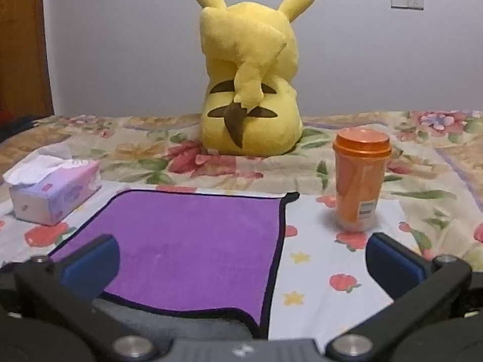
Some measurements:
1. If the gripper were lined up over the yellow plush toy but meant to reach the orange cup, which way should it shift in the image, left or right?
right
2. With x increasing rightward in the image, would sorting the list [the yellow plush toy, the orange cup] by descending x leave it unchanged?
no
